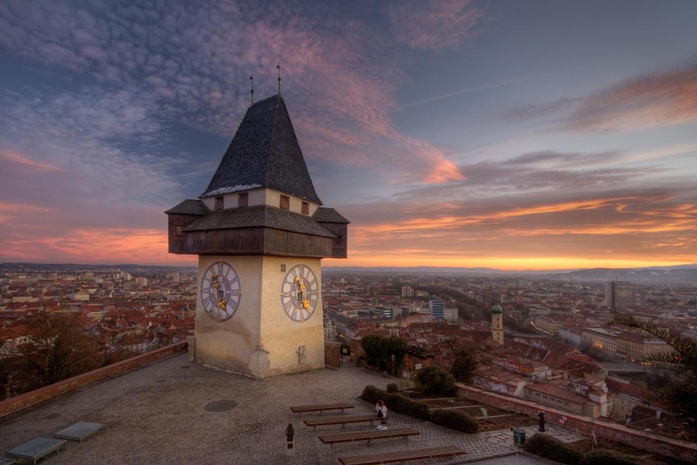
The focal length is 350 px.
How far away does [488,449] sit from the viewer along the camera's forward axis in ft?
26.7

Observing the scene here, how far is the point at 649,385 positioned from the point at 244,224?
66.3 m

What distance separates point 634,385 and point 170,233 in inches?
2200

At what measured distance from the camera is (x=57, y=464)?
23.5 feet

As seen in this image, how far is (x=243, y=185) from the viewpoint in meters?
14.8

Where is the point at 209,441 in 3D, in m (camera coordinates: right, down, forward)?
(-3.29, 4.94, 8.25)

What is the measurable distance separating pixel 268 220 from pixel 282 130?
18.4 ft

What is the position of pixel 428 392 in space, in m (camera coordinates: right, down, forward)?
(2.88, 5.79, 12.61)

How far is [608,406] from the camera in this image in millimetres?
36688

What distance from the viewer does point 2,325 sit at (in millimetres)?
35000

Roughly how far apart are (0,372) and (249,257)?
17822 millimetres

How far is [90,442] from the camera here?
809cm

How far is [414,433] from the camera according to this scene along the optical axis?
8.30m

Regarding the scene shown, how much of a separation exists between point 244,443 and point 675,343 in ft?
30.1

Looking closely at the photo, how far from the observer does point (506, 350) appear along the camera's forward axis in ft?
191

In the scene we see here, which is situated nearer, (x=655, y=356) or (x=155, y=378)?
(x=655, y=356)

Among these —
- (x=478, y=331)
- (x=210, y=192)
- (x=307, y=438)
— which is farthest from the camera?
(x=478, y=331)

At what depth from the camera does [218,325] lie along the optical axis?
14570 millimetres

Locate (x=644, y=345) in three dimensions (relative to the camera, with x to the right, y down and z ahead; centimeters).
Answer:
(6502, 2489, 7669)

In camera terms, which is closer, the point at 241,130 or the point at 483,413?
the point at 483,413

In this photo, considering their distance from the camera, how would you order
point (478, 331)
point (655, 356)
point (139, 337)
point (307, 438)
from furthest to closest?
1. point (478, 331)
2. point (139, 337)
3. point (307, 438)
4. point (655, 356)

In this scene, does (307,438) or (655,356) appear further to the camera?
(307,438)

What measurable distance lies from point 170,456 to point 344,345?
1114 centimetres
